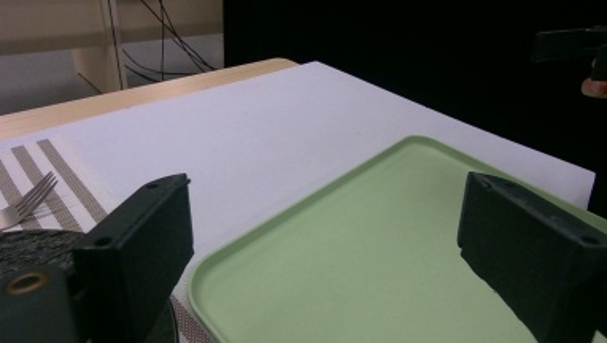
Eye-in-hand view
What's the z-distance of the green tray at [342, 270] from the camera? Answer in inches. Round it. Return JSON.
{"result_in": 11}
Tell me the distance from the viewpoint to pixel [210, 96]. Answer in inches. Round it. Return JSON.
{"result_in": 21}
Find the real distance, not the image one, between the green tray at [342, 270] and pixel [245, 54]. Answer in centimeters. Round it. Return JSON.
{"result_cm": 131}
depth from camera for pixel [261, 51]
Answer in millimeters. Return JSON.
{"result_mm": 1366}
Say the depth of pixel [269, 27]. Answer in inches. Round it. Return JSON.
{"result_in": 51}
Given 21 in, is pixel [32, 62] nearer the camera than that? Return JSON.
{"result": false}
